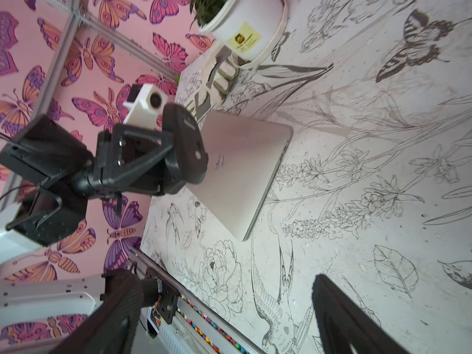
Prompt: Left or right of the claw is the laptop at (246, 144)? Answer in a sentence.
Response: Pretty sure it's right.

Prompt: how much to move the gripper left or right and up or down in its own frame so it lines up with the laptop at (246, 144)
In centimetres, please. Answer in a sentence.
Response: Shift 3.7 centimeters to the right and 4.8 centimeters down.

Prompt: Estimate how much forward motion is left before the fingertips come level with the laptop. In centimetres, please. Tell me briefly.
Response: About 33.9 centimeters.

